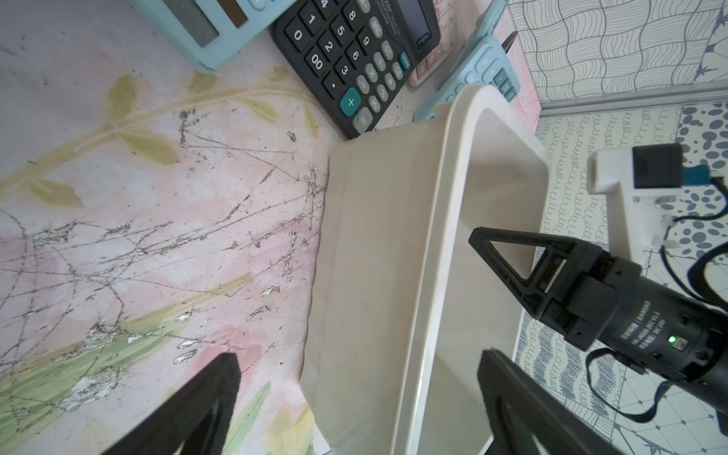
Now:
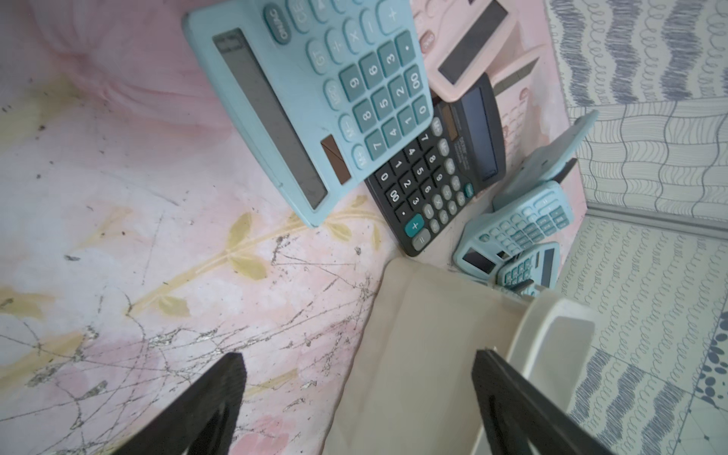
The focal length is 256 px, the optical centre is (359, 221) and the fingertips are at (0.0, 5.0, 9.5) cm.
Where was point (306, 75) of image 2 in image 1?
out of view
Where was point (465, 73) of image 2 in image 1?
out of view
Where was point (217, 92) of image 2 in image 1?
out of view
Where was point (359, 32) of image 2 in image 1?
out of view
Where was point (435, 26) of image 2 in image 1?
out of view
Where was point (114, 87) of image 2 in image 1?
out of view
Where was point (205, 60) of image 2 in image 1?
out of view
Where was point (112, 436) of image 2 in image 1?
[20, 354]
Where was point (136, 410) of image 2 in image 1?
[45, 324]
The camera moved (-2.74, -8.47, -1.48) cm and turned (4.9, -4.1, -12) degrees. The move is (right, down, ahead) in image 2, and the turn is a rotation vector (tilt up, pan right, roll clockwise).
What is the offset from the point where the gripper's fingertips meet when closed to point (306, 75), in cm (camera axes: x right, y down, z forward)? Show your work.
Same point in image 1: out of view, so can't triangulate
Depth ~ 15.3 cm
Right of the camera ~ -3.1 cm
Down from the camera ~ -8.2 cm
From the fingertips = (right, down, depth) - fingertips = (-3.1, -8.2, 15.3) - (0.0, 5.0, 9.5) = (-3.1, -13.2, 5.8) cm
Is that point where the fingertips would close? no
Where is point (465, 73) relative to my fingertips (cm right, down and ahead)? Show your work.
Same point in image 1: out of view, so can't triangulate
Depth ~ 21.8 cm
Right of the camera ~ 9.1 cm
Down from the camera ~ -11.8 cm
From the fingertips = (right, down, depth) - fingertips = (9.1, -11.8, 21.8) - (0.0, 5.0, 9.5) = (9.1, -16.8, 12.3) cm
Is that point where the fingertips would close? no
